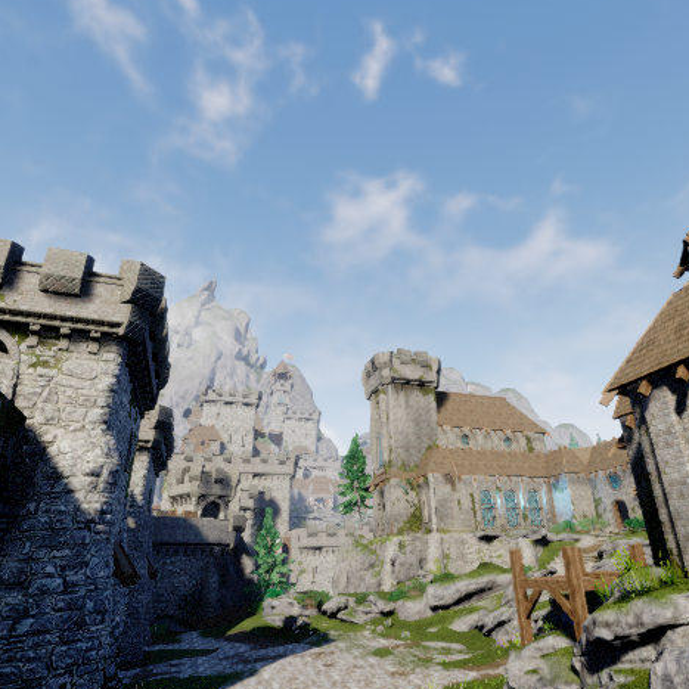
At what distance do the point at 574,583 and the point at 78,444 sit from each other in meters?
17.7

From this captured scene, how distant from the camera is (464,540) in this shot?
45121 millimetres

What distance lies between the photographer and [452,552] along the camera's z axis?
44.1m

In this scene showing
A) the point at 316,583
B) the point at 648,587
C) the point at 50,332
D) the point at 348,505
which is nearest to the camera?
the point at 648,587

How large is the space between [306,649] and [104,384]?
21342 millimetres

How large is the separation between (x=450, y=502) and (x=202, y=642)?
24874mm

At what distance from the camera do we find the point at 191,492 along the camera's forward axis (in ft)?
191

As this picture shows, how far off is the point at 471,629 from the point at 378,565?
17.7 meters

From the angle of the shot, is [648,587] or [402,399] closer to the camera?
[648,587]

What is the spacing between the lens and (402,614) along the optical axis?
115 ft

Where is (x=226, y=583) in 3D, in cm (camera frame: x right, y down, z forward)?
(-1262, 2632, 5249)

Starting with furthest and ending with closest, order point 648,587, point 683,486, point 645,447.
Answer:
point 645,447, point 683,486, point 648,587

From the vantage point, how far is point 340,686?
64.8 feet

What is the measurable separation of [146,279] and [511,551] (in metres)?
18.4

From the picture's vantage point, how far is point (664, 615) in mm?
10405

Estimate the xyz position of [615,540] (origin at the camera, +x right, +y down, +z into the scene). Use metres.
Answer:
(22.20, 16.07, 36.08)

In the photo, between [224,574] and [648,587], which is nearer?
[648,587]

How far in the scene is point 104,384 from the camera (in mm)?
19160

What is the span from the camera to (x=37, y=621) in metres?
14.9

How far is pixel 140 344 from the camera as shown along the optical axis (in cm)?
2125

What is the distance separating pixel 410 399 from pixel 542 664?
1547 inches

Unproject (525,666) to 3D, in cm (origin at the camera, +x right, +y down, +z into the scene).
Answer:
(635, 1122, 1559)

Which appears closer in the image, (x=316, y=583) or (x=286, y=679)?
(x=286, y=679)
